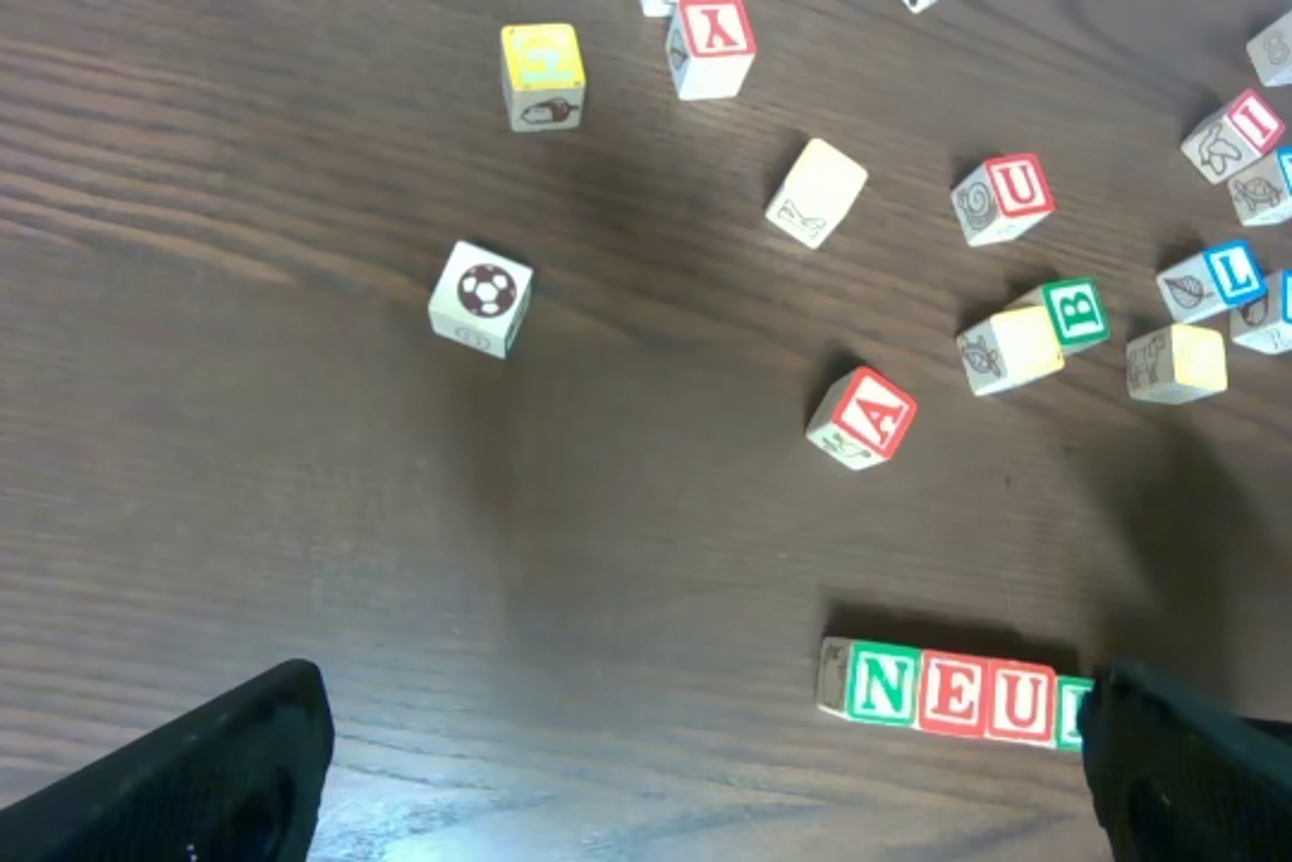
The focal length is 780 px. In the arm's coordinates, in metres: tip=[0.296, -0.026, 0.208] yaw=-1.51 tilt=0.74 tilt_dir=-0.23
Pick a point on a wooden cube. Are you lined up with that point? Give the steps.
Wooden cube: at (479, 302)
Spot straight below the gripper: (553, 650)
Error right in the picture ~ -0.036 m
Error up in the picture ~ 0.124 m
Picture right, in the arm's axes = (cos(yaw), sin(yaw)) = (cos(-1.51), sin(-1.51)) = (0.061, -0.998)
Picture up, in the arm's axes = (-sin(yaw), cos(yaw)) = (0.998, 0.061)
Move = error right * picture right + error up * picture up = -0.036 * (0.061, -0.998) + 0.124 * (0.998, 0.061) = (0.122, 0.043) m
Target = tip + move = (0.296, -0.026) + (0.122, 0.043) = (0.418, 0.017) m
Length of the move = sqrt(0.122**2 + 0.043**2) = 0.129 m
Lined up (within 0.02 m)? 0.129 >= 0.02, so no
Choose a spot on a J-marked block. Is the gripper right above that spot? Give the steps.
J-marked block: at (867, 410)
Spot straight below the gripper: (553, 650)
Error right in the picture ~ 0.119 m
Error up in the picture ~ 0.095 m
Picture right, in the arm's axes = (cos(yaw), sin(yaw)) = (cos(-1.51), sin(-1.51)) = (0.061, -0.998)
Picture up, in the arm's axes = (-sin(yaw), cos(yaw)) = (0.998, 0.061)
Move = error right * picture right + error up * picture up = 0.119 * (0.061, -0.998) + 0.095 * (0.998, 0.061) = (0.102, -0.113) m
Target = tip + move = (0.296, -0.026) + (0.102, -0.113) = (0.398, -0.139) m
Length of the move = sqrt(0.102**2 + (-0.113)**2) = 0.152 m
Lined up (within 0.02 m)? 0.152 >= 0.02, so no
